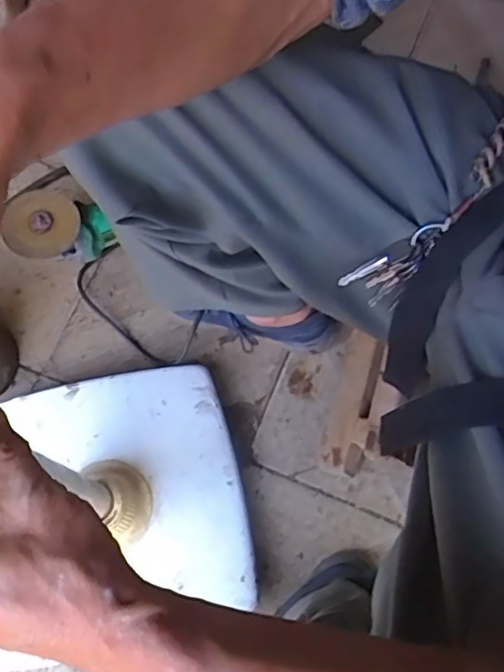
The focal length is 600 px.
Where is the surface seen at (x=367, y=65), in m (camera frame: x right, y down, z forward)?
(0.082, -0.191, 0.436)

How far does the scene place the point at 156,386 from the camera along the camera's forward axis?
0.76m

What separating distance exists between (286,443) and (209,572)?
7.63 inches

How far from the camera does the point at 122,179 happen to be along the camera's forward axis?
1.379ft

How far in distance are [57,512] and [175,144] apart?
0.879ft

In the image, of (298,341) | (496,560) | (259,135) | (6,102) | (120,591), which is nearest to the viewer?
(6,102)

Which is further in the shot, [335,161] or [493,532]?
[493,532]

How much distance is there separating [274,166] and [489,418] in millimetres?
232

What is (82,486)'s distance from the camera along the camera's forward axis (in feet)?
2.07

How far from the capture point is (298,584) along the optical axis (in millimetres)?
735

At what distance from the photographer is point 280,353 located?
83.5cm

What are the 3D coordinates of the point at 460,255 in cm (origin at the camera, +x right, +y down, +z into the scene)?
(15.1, -5.8, 44.2)

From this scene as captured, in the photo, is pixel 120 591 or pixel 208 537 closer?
pixel 120 591

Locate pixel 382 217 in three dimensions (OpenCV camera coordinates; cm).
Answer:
(10.0, -9.1, 47.0)

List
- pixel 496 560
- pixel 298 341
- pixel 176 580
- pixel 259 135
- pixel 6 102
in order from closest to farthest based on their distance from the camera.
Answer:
1. pixel 6 102
2. pixel 259 135
3. pixel 496 560
4. pixel 176 580
5. pixel 298 341

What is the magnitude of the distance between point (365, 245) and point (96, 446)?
0.43 meters

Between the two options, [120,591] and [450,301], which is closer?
[120,591]

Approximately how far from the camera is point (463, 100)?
0.46 m

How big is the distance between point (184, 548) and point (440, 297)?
1.416ft

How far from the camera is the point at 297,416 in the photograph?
2.654ft

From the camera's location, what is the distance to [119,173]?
16.43 inches

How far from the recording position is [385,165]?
0.45m

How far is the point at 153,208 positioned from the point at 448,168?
220 millimetres
